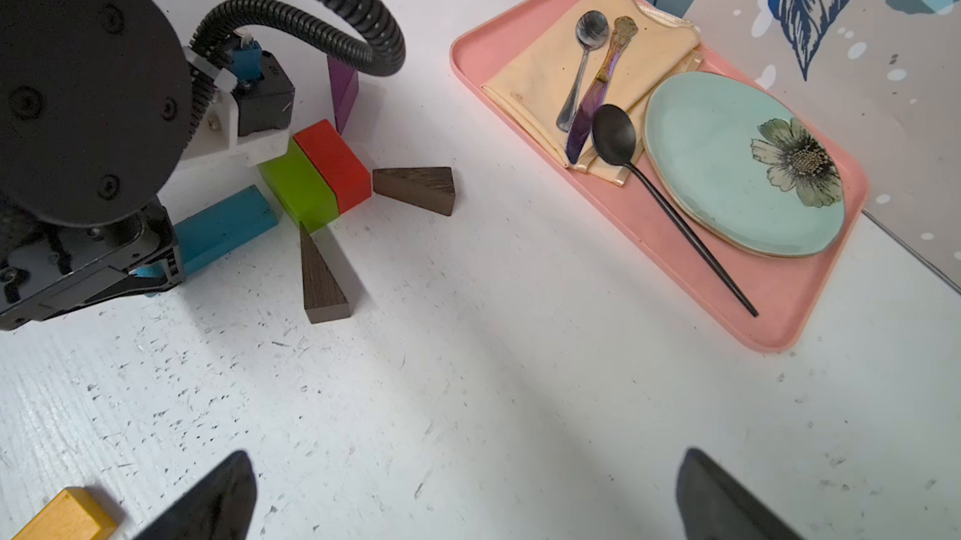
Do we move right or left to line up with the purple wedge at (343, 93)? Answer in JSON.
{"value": "left"}
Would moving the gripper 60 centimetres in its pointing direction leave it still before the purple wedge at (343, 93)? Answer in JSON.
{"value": false}
